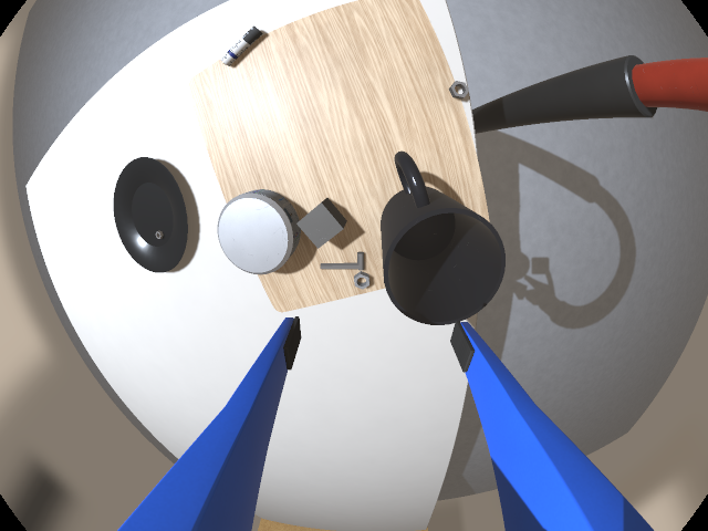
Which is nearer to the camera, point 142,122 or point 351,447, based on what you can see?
point 142,122

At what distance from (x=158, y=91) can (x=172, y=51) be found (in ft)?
0.179

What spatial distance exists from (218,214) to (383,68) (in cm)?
23.5

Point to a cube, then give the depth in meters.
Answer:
[322,222], 0.234 meters

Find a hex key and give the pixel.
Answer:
(346, 266)

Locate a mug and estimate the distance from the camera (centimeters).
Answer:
[437, 252], 26.5 centimeters

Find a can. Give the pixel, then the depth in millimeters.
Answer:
(259, 231), 238 millimeters

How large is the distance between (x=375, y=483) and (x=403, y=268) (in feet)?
2.151

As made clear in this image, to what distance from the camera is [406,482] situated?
20.59 inches

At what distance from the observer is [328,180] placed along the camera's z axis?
248 millimetres

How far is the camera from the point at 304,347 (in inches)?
13.25

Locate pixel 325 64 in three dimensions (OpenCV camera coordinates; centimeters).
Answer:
(-2.7, -19.4, 20.1)

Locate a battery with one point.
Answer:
(241, 45)

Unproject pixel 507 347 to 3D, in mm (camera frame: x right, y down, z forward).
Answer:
(979, 527, 1422)

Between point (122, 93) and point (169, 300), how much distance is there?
0.323 meters

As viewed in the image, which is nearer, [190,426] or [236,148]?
[236,148]

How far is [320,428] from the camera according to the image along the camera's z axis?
42.0 centimetres

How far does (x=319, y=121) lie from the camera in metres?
0.225

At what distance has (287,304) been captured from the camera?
310 mm

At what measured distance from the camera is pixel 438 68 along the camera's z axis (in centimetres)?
19.3

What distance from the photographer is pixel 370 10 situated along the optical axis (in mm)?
172

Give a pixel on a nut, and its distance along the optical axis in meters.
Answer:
(462, 86), 0.194 meters

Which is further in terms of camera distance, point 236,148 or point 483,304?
point 236,148
